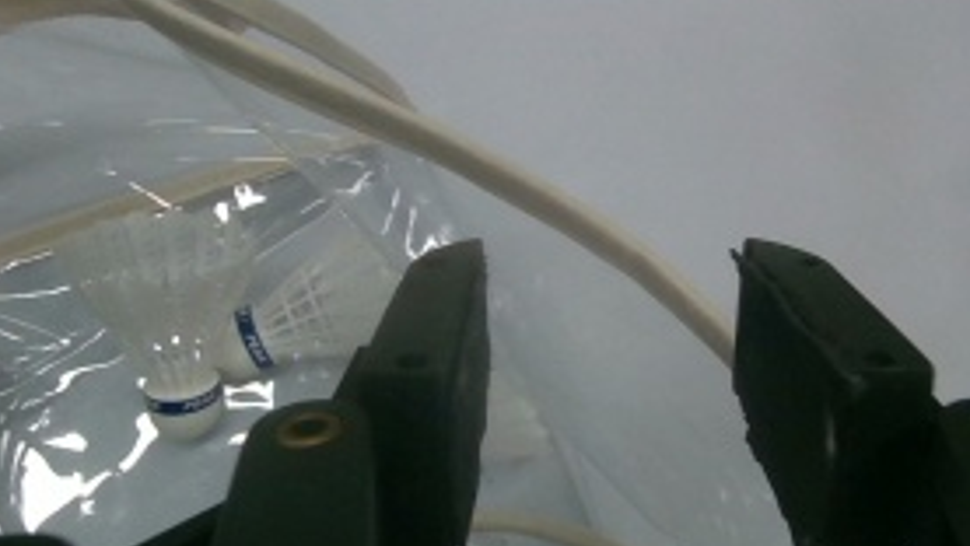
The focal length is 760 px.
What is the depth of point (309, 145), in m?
0.340
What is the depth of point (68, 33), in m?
0.320
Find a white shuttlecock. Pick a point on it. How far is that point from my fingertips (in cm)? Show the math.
Where the fingertips would meet: pixel (604, 306), depth ≈ 11.4 cm
White shuttlecock: pixel (155, 264), depth ≈ 28.0 cm
Ahead = object depth - fingertip depth = 28.0 - 11.4 = 16.6 cm
Right of the fingertips ≈ -15.2 cm
Down from the fingertips ≈ -0.5 cm
Straight-line distance = √(ahead² + right² + down²) = √(16.6² + (-15.2)² + (-0.5)²) = 22.5 cm
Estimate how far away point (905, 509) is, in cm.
7.6
